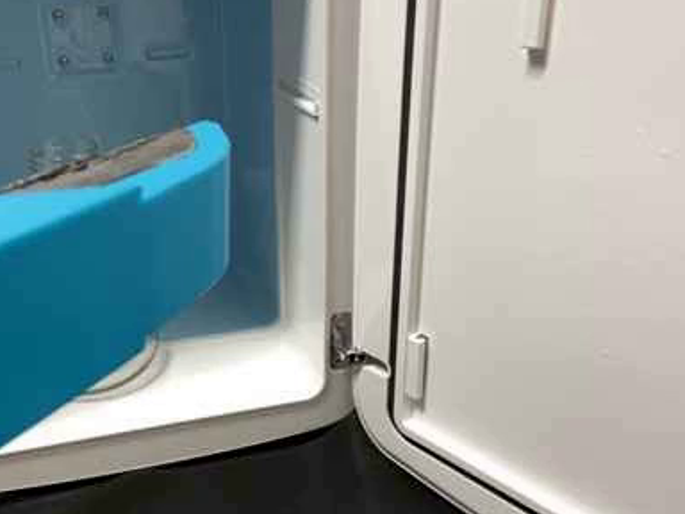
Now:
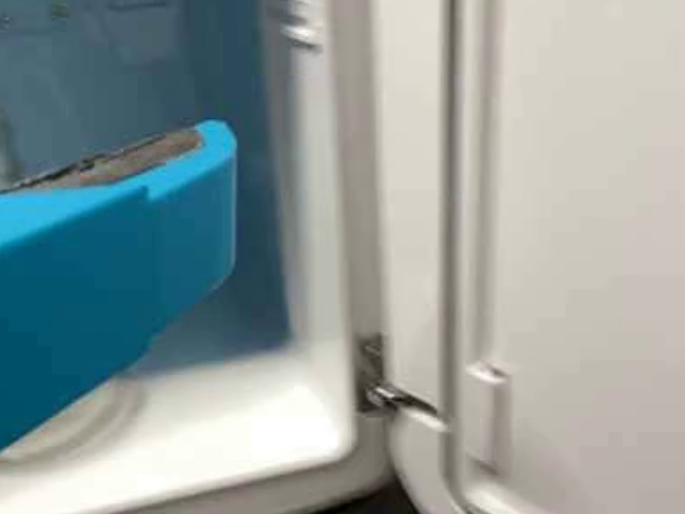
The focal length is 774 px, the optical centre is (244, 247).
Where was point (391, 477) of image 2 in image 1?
[351, 412]
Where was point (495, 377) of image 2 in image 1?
[421, 339]
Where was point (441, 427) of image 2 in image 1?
[386, 375]
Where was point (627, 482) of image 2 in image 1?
[499, 406]
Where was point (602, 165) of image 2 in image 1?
[489, 210]
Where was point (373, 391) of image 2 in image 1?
[342, 352]
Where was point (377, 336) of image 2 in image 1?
[346, 314]
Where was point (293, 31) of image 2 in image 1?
[302, 103]
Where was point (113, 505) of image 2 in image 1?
[156, 426]
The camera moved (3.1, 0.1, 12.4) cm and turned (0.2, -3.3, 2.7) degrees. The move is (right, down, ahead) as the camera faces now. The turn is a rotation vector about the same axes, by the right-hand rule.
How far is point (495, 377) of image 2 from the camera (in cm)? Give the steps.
Match in image 1: (421, 339)
Lens distortion: small
With the camera's turn undone = (421, 339) rotated by (-0.2, 3.3, -2.7) degrees = (473, 334)
Shift in y = 334 − 377 = -43 px
Pixels from centre = 334 − 247 = 87 px
Depth = (focal length × move down − pixels from centre × move ahead) ÷ shift = (774 × 0.1 − 87 × 12.4) ÷ (-43) = (77.4 − 1078.8) ÷ (-43) = -1001.4 ÷ (-43) = 23.3 cm
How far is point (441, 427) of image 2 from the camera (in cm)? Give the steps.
Match in image 1: (386, 375)
Lens distortion: small
With the camera's turn undone = (386, 375) rotated by (-0.2, 3.3, -2.7) degrees = (439, 371)
Shift in y = 371 − 427 = -56 px
Pixels from centre = 371 − 247 = 124 px
Depth = (focal length × move down − pixels from centre × move ahead) ÷ shift = (774 × 0.1 − 124 × 12.4) ÷ (-56) = (77.4 − 1537.6) ÷ (-56) = -1460.2 ÷ (-56) = 26.1 cm
